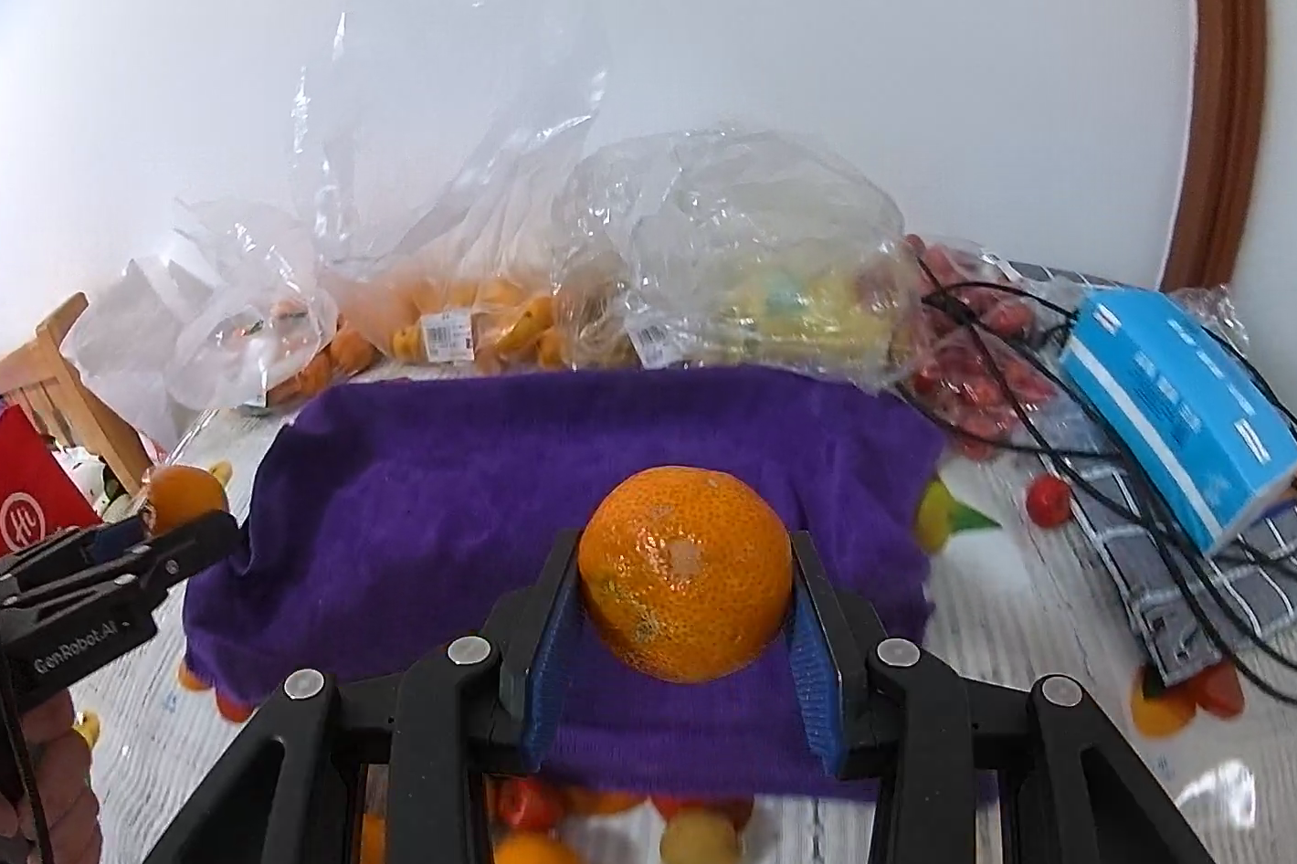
Input: Taking min over x of the image's centre point and the red fruit near [1050, 500], which would be picked, the centre or the object?
A) the object B) the centre
Output: B) the centre
Input: For a time-of-flight sensor at the lens, would the little orange near [680, 553] or the red fruit near [1050, 500] return its echo later? Pick the little orange near [680, 553] or the red fruit near [1050, 500].
A) the red fruit B) the little orange
Output: A) the red fruit
Input: If a gripper meant to grasp the leftmost of the little orange near [680, 553] or the red fruit near [1050, 500] in the image slipped onto the other one, which did it end up grasping?
A) the little orange B) the red fruit
Output: B) the red fruit
